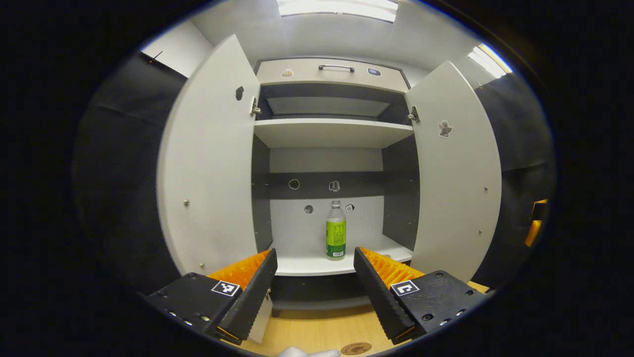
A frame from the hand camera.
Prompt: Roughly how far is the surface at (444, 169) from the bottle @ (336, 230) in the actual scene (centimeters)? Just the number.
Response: 35.3

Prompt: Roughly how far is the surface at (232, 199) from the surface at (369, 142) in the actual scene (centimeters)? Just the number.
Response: 49.9

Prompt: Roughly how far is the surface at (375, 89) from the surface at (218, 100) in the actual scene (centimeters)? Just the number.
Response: 45.3

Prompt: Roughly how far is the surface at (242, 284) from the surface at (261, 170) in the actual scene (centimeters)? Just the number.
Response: 45.7

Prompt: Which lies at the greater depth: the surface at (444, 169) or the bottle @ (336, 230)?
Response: bottle @ (336, 230)

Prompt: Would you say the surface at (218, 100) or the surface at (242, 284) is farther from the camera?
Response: surface at (218, 100)

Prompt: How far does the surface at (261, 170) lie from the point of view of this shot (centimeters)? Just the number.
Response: 49.8

